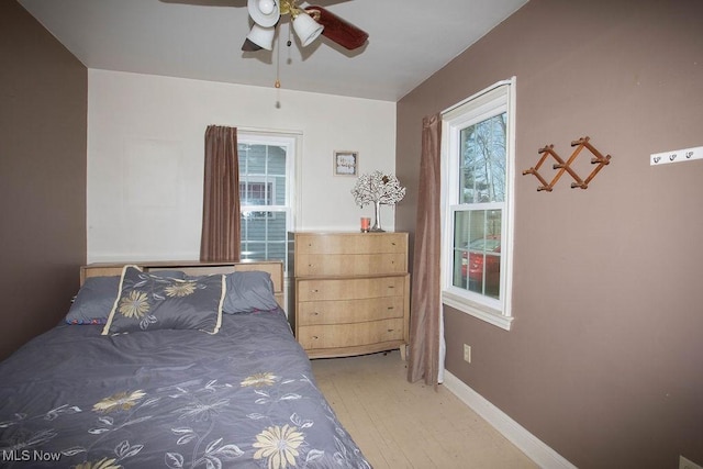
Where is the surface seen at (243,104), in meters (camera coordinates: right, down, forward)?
(-1.04, -1.25, 3.16)

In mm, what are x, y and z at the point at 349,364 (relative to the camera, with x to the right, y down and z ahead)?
(-15, 1209, 3051)

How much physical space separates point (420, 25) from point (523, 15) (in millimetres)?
611

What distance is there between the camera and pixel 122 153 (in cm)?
291

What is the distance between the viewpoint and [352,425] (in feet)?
6.91

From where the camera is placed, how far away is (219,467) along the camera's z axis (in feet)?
2.82

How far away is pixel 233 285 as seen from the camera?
237 centimetres

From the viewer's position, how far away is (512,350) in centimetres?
200

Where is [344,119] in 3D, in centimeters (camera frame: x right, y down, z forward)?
(-8, -121, 344)

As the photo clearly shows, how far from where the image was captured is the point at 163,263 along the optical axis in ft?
9.21

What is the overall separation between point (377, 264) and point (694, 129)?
7.15 feet

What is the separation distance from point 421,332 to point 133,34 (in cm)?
307

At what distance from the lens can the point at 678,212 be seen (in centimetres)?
121

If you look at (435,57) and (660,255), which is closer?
(660,255)

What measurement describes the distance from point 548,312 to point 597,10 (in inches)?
57.8

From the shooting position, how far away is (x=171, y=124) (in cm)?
300

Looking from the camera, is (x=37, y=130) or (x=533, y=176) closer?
(x=533, y=176)

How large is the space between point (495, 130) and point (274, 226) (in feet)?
7.26

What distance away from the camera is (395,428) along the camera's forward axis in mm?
2074

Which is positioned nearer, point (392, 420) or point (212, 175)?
point (392, 420)

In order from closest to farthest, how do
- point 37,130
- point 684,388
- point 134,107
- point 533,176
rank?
point 684,388
point 533,176
point 37,130
point 134,107

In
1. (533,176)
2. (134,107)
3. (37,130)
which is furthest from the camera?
(134,107)

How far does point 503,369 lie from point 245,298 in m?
1.77
